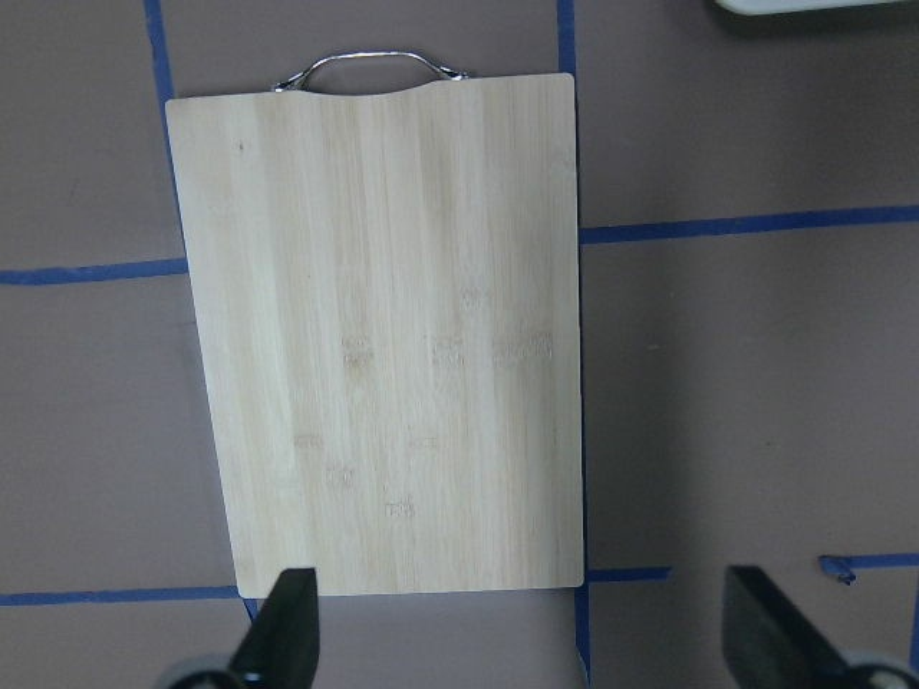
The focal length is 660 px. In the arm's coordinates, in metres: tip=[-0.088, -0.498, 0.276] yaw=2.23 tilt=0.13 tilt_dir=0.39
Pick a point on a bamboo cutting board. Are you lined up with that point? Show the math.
Bamboo cutting board: at (381, 243)
Where the gripper would land: (498, 341)
Offset right in the image: about -0.071 m
Offset up in the image: about 0.062 m
Image right, in the arm's axes = (cos(yaw), sin(yaw)) = (cos(2.23), sin(2.23)) = (-0.612, 0.790)
Image up, in the arm's axes = (-sin(yaw), cos(yaw)) = (-0.790, -0.612)
Move = offset right * image right + offset up * image up = -0.071 * (-0.612, 0.790) + 0.062 * (-0.790, -0.612) = (-0.006, -0.094) m
Target = tip + move = (-0.088, -0.498) + (-0.006, -0.094) = (-0.094, -0.592) m
Length of the move = sqrt((-0.006)^2 + (-0.094)^2) = 0.094 m
Lined up (within 0.02 m)? 0.094 >= 0.02, so no
